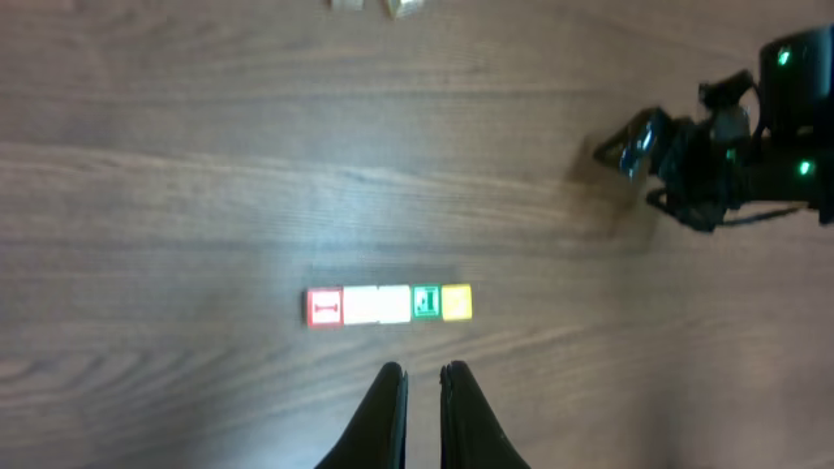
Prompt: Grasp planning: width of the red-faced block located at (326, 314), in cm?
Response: 2.8 centimetres

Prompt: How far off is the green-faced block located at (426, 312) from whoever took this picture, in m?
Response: 0.384 metres

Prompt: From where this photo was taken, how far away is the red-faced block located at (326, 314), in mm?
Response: 354 millimetres

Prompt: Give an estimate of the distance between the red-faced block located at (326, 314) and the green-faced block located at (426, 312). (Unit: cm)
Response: 9.0 centimetres

